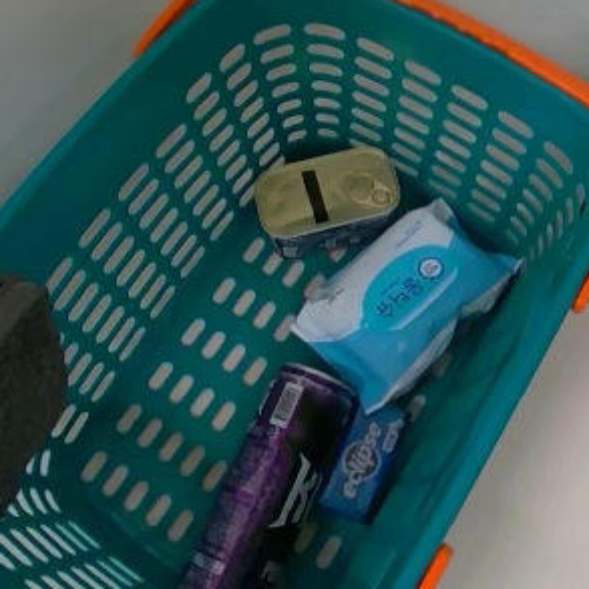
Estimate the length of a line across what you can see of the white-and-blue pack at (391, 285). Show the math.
True size ≈ 8.7 cm
Opposite edges: (360, 254), (449, 344)
Size in pixels = √((449 - 360)² + (344 - 254)²) = 127 px
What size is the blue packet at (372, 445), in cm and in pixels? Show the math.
True size ≈ 7.5 cm
Opposite edges: (342, 516), (390, 405)
Size in pixels = √((390 - 342)² + (516 - 405)²) = 121 px
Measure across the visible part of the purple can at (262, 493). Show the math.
True size ≈ 5.3 cm
Opposite edges: (225, 477), (306, 513)
Size in pixels = √((306 - 225)² + (513 - 477)²) = 89 px
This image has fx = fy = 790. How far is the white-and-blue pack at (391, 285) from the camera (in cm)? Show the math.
Distance = focal length × true size / size in pixels = 790 × 8.7 / 127 = 54.1 cm
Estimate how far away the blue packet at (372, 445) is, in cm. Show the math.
Distance = focal length × true size / size in pixels = 790 × 7.5 / 121 = 49.0 cm
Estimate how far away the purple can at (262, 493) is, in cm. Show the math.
Distance = focal length × true size / size in pixels = 790 × 5.3 / 89 = 47.0 cm
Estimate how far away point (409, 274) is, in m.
0.533
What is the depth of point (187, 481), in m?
0.517
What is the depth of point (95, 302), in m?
0.469
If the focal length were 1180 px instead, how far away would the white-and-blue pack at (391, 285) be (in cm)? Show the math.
Distance = focal length × true size / size in pixels = 1180 × 8.7 / 127 = 80.8 cm
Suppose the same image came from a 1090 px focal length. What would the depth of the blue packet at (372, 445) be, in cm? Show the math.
Distance = focal length × true size / size in pixels = 1090 × 7.5 / 121 = 67.6 cm
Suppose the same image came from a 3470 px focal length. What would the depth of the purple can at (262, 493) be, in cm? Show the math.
Distance = focal length × true size / size in pixels = 3470 × 5.3 / 89 = 206.6 cm
